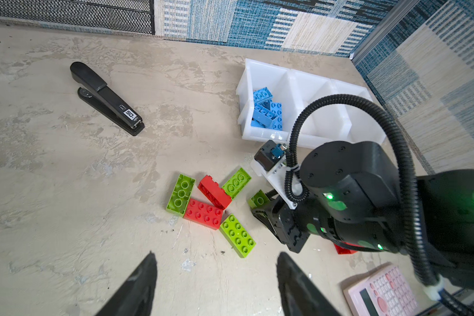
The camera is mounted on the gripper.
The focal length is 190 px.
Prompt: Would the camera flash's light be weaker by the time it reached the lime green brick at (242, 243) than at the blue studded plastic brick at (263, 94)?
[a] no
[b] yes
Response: [a]

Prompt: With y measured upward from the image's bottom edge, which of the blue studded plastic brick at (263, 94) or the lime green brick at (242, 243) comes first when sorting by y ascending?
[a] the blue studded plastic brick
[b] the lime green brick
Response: [b]

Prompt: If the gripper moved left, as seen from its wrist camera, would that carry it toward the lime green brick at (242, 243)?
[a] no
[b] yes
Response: [a]

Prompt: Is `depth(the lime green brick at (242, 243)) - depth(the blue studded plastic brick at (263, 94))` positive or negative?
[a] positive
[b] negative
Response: [b]

